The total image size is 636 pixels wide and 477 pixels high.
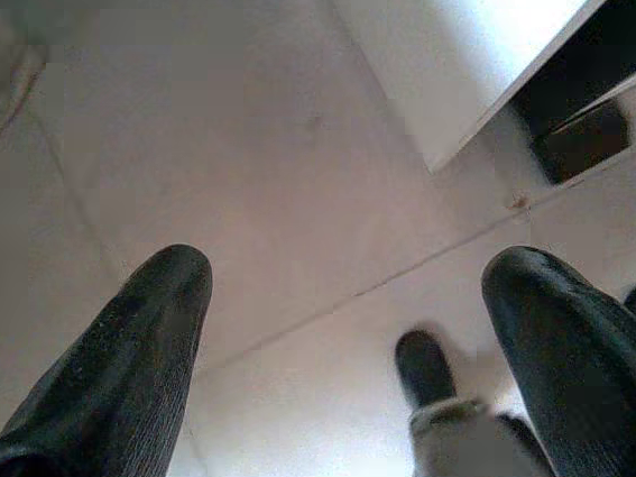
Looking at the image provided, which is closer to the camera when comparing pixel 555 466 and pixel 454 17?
pixel 555 466

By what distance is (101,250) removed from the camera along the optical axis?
678mm

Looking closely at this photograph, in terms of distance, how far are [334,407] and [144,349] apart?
1.963 ft

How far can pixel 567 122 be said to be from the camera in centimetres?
58.2

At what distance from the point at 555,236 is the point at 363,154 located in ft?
0.906

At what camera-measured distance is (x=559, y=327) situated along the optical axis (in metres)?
0.076

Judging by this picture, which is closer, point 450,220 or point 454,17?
point 454,17

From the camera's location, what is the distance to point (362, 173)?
0.633 m

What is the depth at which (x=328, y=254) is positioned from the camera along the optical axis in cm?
63.2

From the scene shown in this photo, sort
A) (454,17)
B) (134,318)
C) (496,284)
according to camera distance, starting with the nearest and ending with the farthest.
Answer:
(134,318)
(496,284)
(454,17)

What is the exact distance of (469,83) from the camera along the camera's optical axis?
0.375 metres

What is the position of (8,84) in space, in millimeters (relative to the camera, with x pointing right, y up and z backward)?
(-480, 239, -708)

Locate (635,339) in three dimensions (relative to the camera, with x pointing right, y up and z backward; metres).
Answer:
(0.046, -0.015, -0.066)

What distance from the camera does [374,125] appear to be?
24.91 inches

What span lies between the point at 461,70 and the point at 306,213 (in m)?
0.312

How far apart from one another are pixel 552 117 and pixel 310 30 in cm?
34.6

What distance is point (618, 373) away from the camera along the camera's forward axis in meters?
0.063

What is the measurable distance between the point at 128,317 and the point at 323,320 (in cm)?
56.9

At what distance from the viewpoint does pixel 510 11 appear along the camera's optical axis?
27.3 centimetres

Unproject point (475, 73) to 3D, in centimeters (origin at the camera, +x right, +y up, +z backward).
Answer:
(12.2, 12.9, -35.6)

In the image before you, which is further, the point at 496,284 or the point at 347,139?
the point at 347,139

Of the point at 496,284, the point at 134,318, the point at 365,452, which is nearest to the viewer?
the point at 134,318

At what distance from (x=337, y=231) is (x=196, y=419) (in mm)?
330
